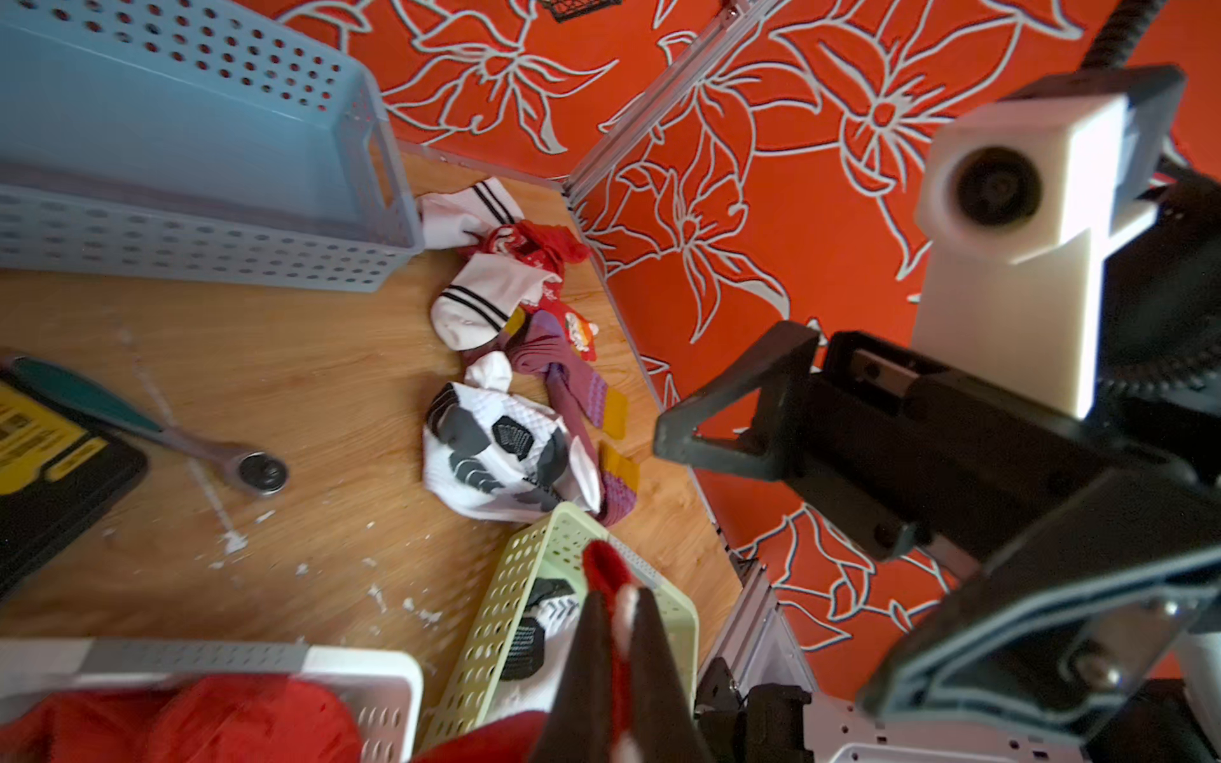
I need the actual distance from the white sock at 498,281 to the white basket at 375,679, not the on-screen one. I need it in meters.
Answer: 0.341 m
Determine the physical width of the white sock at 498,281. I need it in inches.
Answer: 3.0 in
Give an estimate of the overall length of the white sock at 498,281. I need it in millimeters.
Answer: 119 mm
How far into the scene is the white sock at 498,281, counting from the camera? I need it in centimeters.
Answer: 46.9 cm
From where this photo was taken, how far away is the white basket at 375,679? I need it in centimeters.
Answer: 24.4 cm
